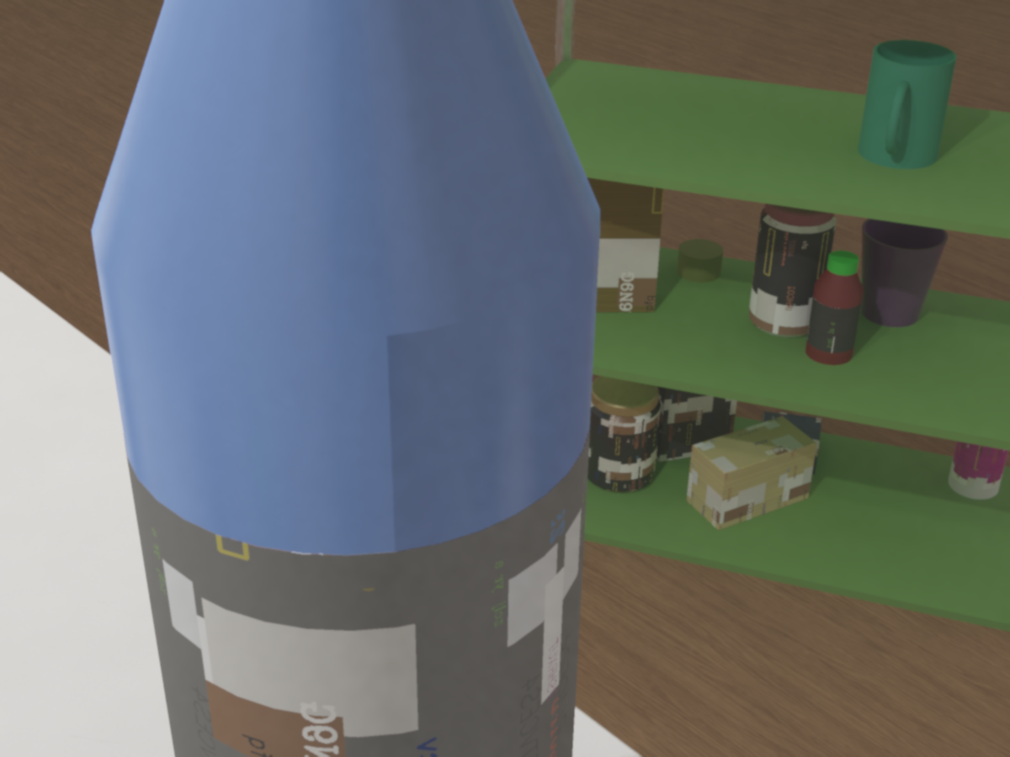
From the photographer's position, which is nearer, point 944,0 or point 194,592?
point 194,592

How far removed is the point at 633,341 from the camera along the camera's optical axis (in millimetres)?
1490

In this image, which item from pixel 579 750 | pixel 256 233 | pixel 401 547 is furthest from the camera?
pixel 579 750

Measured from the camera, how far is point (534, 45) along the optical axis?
117.40 inches

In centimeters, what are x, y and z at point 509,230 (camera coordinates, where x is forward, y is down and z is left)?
(18.8, -2.0, -0.1)

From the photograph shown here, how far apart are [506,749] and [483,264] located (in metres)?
0.091

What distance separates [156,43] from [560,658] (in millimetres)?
119

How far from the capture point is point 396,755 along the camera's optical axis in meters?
0.222

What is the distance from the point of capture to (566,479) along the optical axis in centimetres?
21.7

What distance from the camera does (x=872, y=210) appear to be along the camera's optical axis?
1.267m

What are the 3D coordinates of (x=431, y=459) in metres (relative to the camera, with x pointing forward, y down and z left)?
(0.194, 0.011, 0.010)

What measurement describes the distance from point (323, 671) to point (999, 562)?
1.442 meters

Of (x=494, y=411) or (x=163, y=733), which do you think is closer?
(x=494, y=411)

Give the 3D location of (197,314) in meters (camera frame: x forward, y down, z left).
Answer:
(0.184, -0.008, 0.040)

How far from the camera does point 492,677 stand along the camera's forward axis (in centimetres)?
22.2

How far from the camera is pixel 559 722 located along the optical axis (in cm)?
24.7

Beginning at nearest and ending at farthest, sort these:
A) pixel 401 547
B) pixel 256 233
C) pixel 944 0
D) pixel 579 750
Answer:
pixel 256 233
pixel 401 547
pixel 579 750
pixel 944 0

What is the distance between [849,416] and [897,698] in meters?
0.278

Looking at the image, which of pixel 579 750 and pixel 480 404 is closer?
pixel 480 404

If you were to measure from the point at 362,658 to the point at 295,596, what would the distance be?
15 mm

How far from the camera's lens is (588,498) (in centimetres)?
161.8

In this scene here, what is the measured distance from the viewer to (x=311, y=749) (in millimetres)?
221

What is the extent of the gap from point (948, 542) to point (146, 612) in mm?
1296
